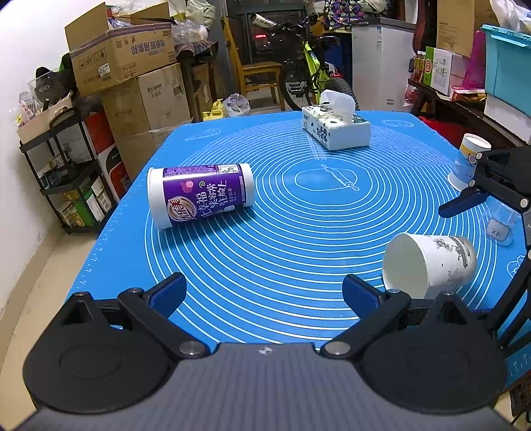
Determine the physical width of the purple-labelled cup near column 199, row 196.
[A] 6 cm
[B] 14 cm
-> A
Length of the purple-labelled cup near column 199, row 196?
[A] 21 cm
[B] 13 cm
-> B
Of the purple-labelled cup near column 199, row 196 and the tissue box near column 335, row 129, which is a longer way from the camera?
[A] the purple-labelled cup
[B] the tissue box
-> B
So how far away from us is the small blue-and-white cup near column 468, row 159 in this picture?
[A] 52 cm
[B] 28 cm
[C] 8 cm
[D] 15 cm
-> B
